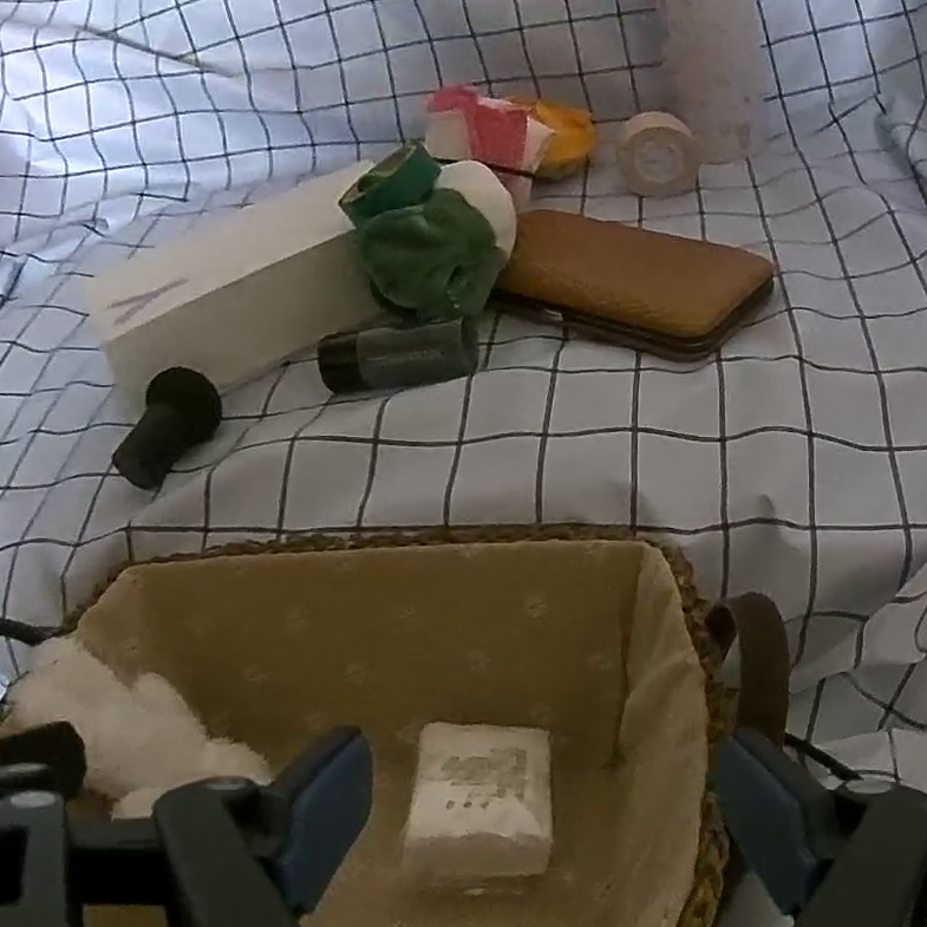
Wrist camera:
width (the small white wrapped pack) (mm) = 47
